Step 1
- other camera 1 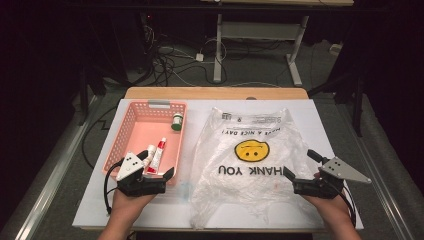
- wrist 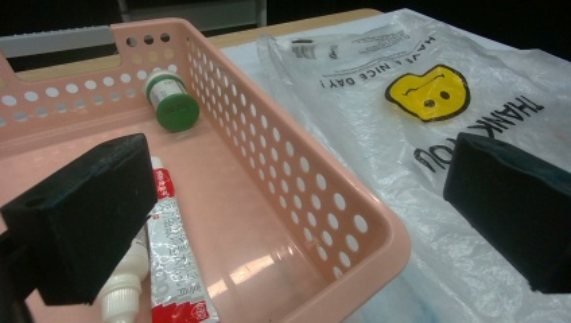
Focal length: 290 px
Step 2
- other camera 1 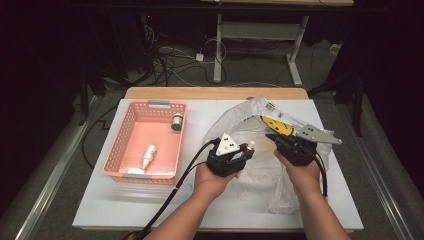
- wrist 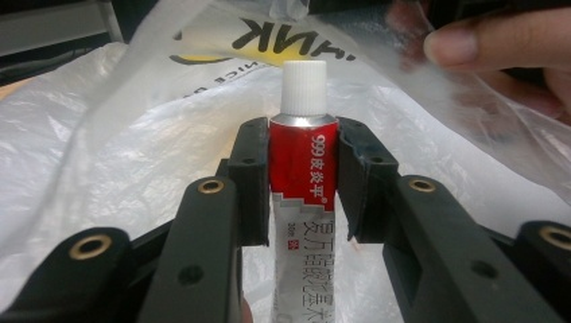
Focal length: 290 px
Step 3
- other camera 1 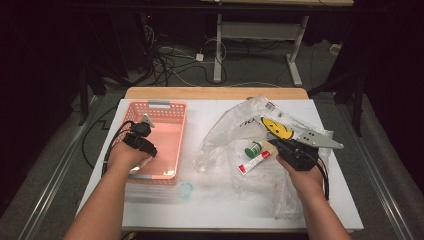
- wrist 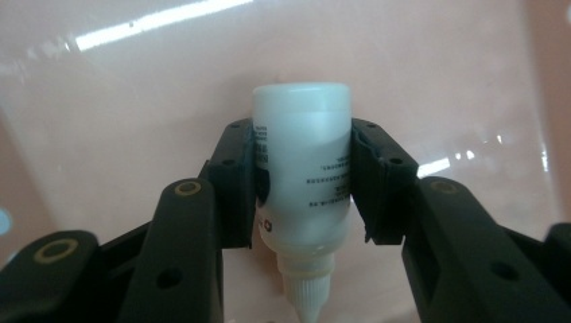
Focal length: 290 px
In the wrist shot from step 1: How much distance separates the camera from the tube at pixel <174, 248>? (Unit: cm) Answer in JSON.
{"result_cm": 18}

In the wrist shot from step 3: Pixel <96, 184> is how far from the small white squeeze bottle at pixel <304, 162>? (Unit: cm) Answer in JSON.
{"result_cm": 8}

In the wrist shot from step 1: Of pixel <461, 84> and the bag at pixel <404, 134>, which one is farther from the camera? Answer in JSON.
{"result": "pixel <461, 84>"}

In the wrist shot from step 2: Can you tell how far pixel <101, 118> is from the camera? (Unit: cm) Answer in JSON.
{"result_cm": 27}

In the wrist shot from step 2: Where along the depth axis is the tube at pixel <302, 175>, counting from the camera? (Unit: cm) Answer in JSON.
{"result_cm": 10}

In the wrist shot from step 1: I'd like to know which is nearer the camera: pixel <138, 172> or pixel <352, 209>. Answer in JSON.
{"result": "pixel <138, 172>"}

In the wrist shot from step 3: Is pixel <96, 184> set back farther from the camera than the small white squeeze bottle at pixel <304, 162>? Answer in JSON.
{"result": true}

